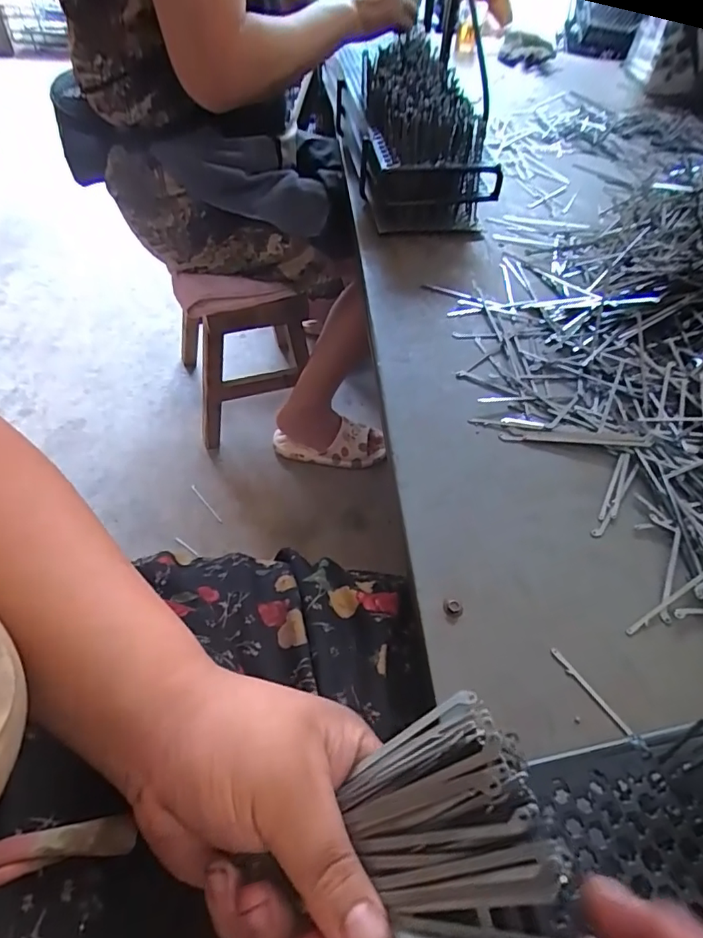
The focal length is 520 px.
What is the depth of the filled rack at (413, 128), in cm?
72.8
